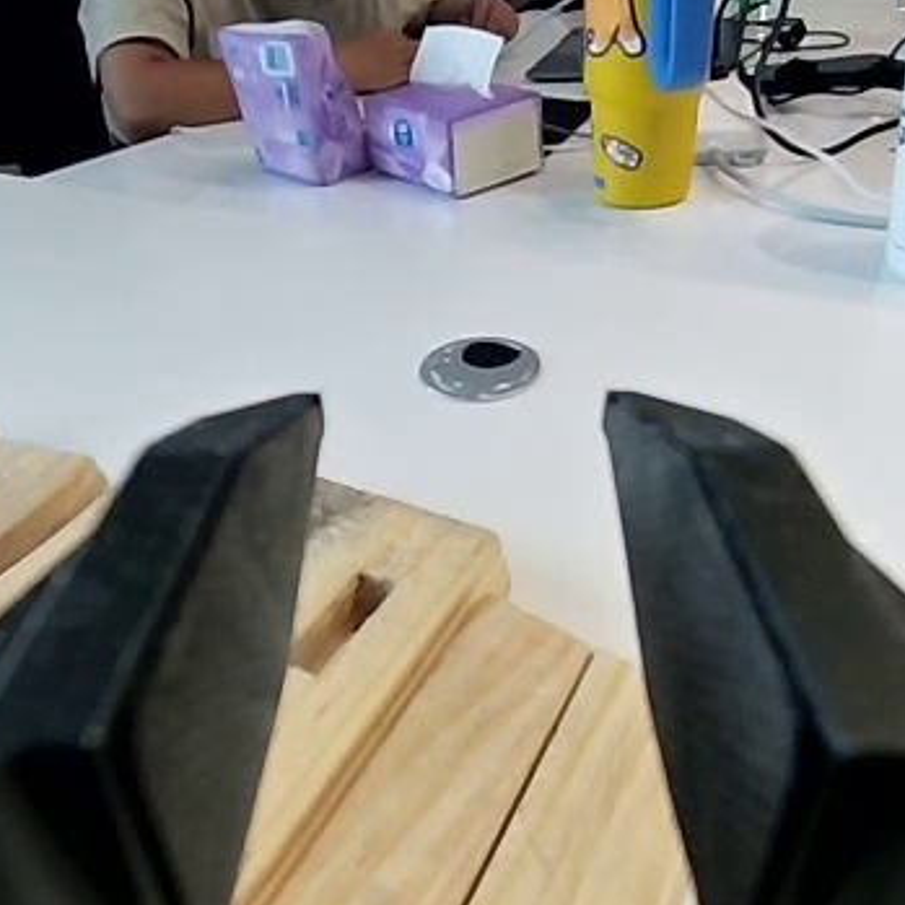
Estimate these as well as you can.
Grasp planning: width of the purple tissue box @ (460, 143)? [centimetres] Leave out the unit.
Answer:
8
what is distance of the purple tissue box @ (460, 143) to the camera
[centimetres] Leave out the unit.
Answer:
59
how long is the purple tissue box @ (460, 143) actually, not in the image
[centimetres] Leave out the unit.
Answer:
14
